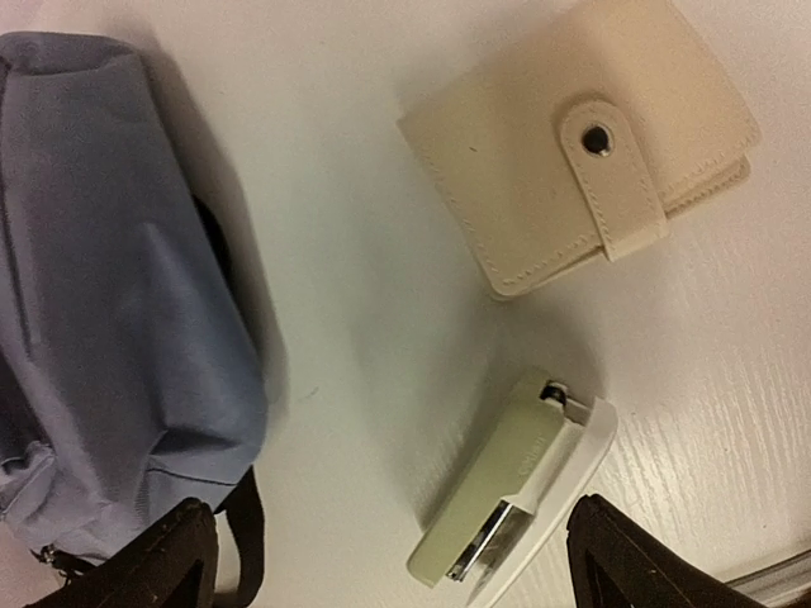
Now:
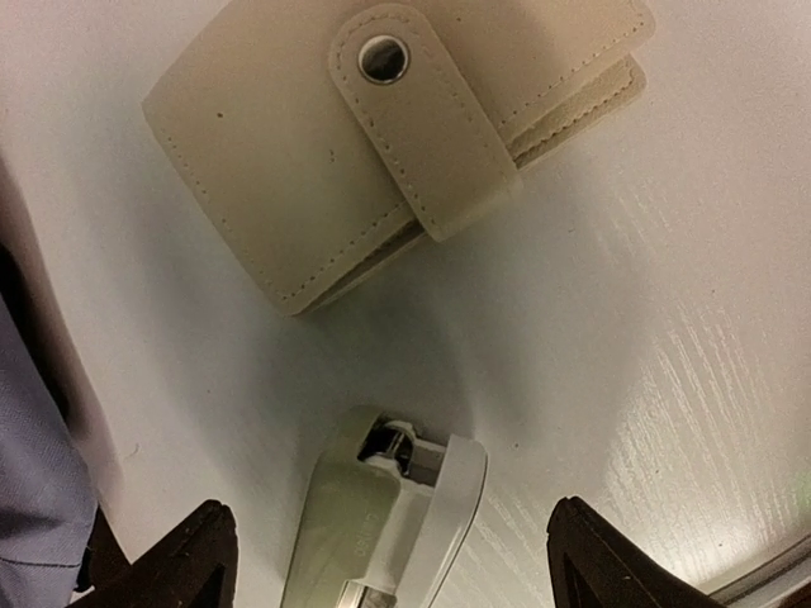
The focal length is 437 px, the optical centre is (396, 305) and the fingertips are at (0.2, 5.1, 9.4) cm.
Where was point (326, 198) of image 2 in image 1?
[546, 221]
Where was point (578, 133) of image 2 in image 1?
[704, 202]
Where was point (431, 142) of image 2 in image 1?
[620, 198]
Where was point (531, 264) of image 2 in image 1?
[663, 285]
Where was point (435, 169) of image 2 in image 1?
[620, 215]
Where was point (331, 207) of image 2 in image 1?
[548, 227]
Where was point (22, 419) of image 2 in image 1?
[224, 351]
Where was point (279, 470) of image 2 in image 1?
[451, 414]
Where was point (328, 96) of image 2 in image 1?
[556, 153]
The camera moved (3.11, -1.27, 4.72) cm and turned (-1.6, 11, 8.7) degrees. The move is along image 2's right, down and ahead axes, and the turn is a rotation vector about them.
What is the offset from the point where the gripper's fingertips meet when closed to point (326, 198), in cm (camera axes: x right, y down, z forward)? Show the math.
In image 1: (546, 221)
Lens distortion: too large to triangulate
Depth ≈ 8.8 cm
Right of the camera = (x - centre x) × depth / focal length = (326 - 396) × 8.8 / 437 = -1.4 cm
Down from the camera = (y - centre y) × depth / focal length = (198 - 305) × 8.8 / 437 = -2.2 cm
Offset = (right, down, depth) - fingertips = (-1.4, -2.2, 8.8) - (0.2, 5.1, 9.4) = (-1.6, -7.3, -0.6) cm
Between the fingers? no
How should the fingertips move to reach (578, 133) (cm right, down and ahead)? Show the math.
In image 1: (704, 202)
Lens distortion: too large to triangulate
Depth ≈ 8.5 cm
Right of the camera ≈ 4.0 cm
Down from the camera ≈ -3.8 cm
Offset = (right, down, depth) - fingertips = (4.0, -3.8, 8.5) - (0.2, 5.1, 9.4) = (3.8, -8.9, -0.9) cm
Between the fingers? no
